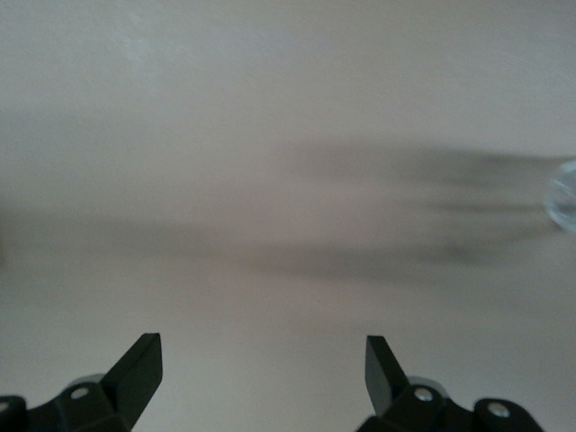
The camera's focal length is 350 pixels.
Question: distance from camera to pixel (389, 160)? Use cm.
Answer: Around 29.2 cm.

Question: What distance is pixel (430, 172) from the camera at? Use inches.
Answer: Around 11.5 in.

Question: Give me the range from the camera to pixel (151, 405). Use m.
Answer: Around 0.389 m.

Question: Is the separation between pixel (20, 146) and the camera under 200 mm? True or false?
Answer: False.

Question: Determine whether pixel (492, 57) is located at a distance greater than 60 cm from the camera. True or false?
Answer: False.

